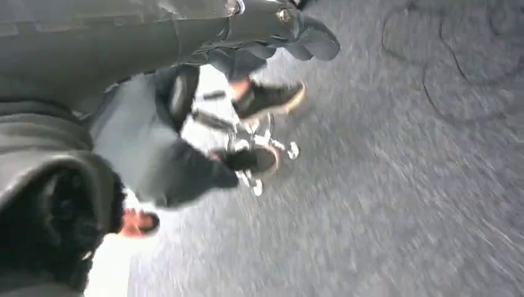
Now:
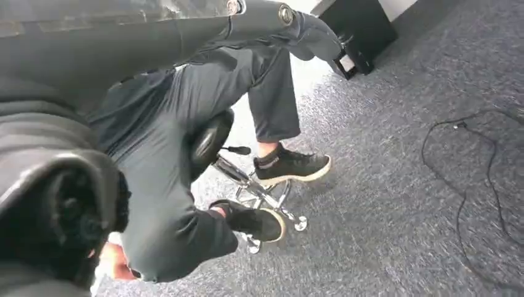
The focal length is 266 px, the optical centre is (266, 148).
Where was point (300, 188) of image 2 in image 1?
[284, 122]
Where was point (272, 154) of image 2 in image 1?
[247, 92]
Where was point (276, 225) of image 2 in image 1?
[270, 155]
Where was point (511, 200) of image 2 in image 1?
[465, 53]
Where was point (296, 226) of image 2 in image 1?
[290, 153]
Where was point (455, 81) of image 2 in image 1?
out of view
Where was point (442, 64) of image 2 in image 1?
out of view
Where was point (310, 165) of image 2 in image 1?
[286, 93]
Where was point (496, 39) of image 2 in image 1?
out of view
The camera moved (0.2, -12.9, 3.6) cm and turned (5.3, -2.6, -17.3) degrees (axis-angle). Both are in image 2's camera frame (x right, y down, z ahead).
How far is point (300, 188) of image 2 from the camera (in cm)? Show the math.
In image 1: (284, 122)
Lens distortion: small
Corrected for the turn = (284, 122) rotated by (-5.3, 2.6, 17.3) degrees = (299, 155)
Parallax in y = 155 - 188 = -33 px
Pixels from centre = 155 - 148 = 7 px
Depth = (focal length * move down - pixels from centre * move ahead) / parallax = (266 * (-12.9) - 7 * 3.6) / (-33) = (-3431.4 - 25.2) / (-33) = -3456.6 / (-33) = 104.7 cm
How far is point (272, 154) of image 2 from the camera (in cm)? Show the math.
In image 1: (247, 92)
Lens distortion: small
Corrected for the turn = (247, 92) rotated by (-5.3, 2.6, 17.3) degrees = (273, 116)
Parallax in y = 116 - 154 = -38 px
Pixels from centre = 116 - 148 = -32 px
Depth = (focal length * move down - pixels from centre * move ahead) / parallax = (266 * (-12.9) - (-32) * 3.6) / (-38) = (-3431.4 - (-115.2)) / (-38) = -3316.2 / (-38) = 87.3 cm
